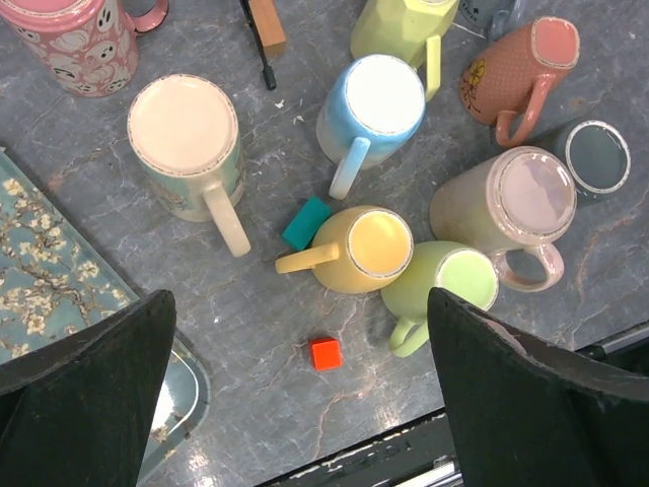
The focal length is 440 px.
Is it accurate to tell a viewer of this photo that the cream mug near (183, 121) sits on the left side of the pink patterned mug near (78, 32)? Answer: no
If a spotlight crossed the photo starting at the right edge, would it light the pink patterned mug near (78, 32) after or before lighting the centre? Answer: after
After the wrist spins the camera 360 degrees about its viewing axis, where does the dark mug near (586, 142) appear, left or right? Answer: right
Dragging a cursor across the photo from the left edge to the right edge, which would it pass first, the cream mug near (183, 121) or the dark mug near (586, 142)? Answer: the cream mug
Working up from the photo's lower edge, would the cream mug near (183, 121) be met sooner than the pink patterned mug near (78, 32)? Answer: yes
